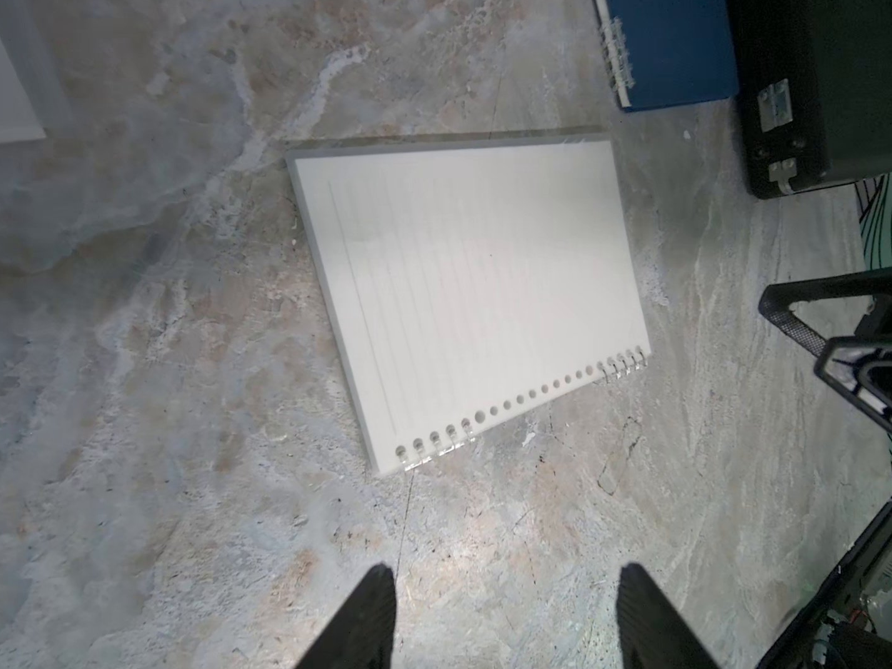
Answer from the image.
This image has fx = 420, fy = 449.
1. In this image, how far are the gripper's fingertips from the black hard case at 814,69?
It's 43.4 cm.
